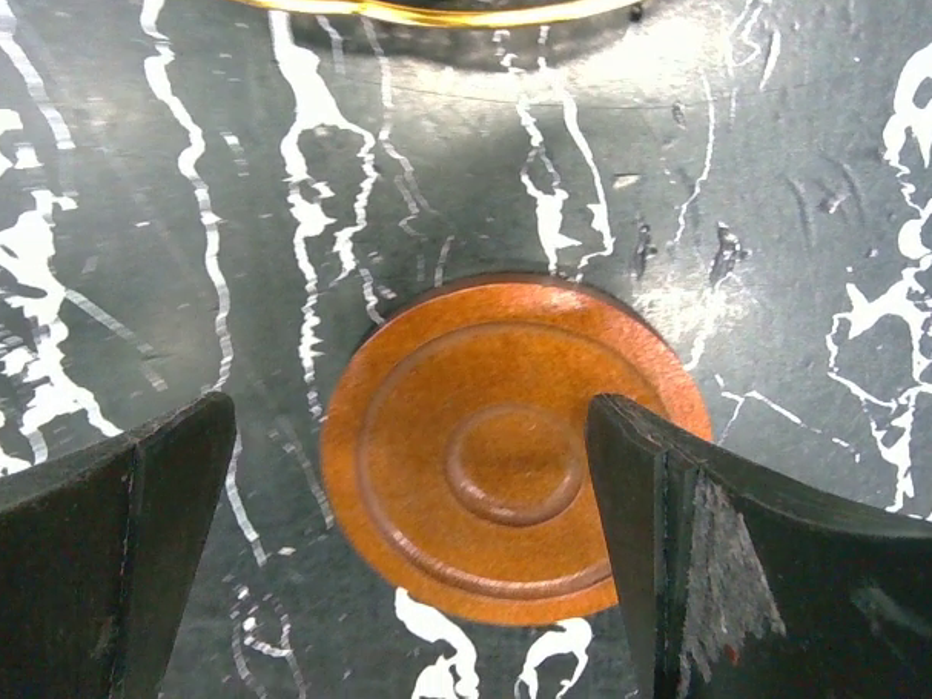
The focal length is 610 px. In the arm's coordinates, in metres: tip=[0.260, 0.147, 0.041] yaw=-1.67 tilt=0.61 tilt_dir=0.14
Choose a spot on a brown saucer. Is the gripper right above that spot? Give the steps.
Brown saucer: pixel (456, 464)
Spot straight below the gripper: (419, 381)
Gap right in the picture ≈ 0.011 m
Gap up in the picture ≈ -0.025 m
Picture right, in the arm's axes = (cos(yaw), sin(yaw)) = (cos(-1.67), sin(-1.67)) = (-0.099, -0.995)
Picture up, in the arm's axes = (-sin(yaw), cos(yaw)) = (0.995, -0.099)
Move = gap right * picture right + gap up * picture up = 0.011 * (-0.099, -0.995) + (-0.025) * (0.995, -0.099) = (-0.026, -0.008) m
New position = tip + move = (0.260, 0.147) + (-0.026, -0.008) = (0.234, 0.139) m
Distance to move = sqrt((-0.026)^2 + (-0.008)^2) = 0.027 m
Lined up (within 0.02 m)? 0.027 >= 0.02, so no
